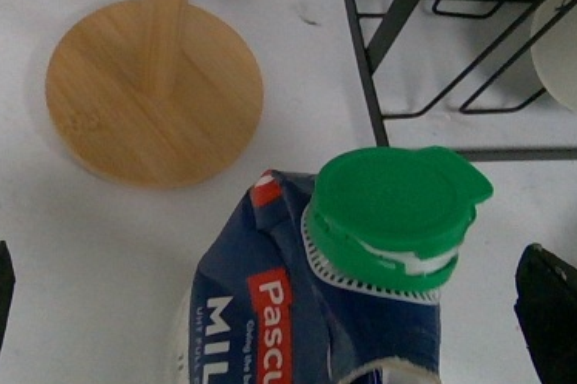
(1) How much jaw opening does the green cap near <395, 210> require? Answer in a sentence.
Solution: Edge to edge, the green cap near <395, 210> spans 1.1 inches.
